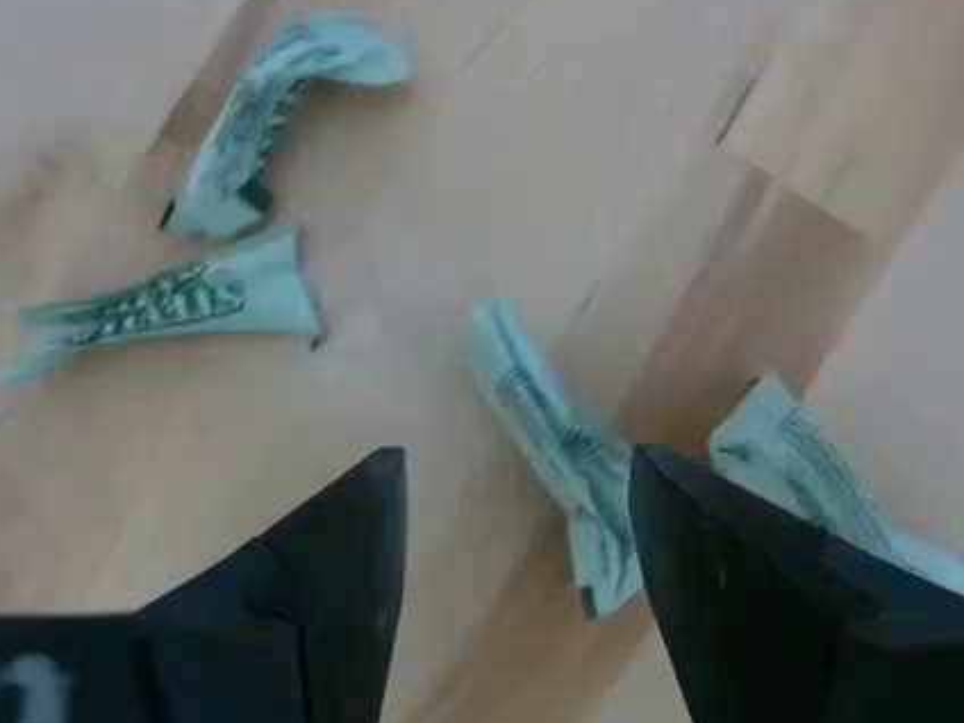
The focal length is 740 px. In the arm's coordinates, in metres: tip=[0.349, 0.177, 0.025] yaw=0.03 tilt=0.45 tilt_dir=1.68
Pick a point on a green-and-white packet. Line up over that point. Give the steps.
Green-and-white packet: pixel (326, 46)
Where the gripper would land: (521, 469)
Offset right in the picture ≈ -0.036 m
Offset up in the picture ≈ 0.078 m
Picture right, in the arm's axes = (cos(yaw), sin(yaw)) = (cos(0.03), sin(0.03)) = (1.000, 0.030)
Picture up, in the arm's axes = (-sin(yaw), cos(yaw)) = (-0.030, 1.000)
Move = offset right * picture right + offset up * picture up = -0.036 * (1.000, 0.030) + 0.078 * (-0.030, 1.000) = (-0.038, 0.077) m
Target = tip + move = (0.349, 0.177) + (-0.038, 0.077) = (0.311, 0.254) m
Length of the move = sqrt((-0.038)^2 + 0.077^2) = 0.086 m
Lined up already (within 0.02 m)? 0.086 >= 0.02, so no
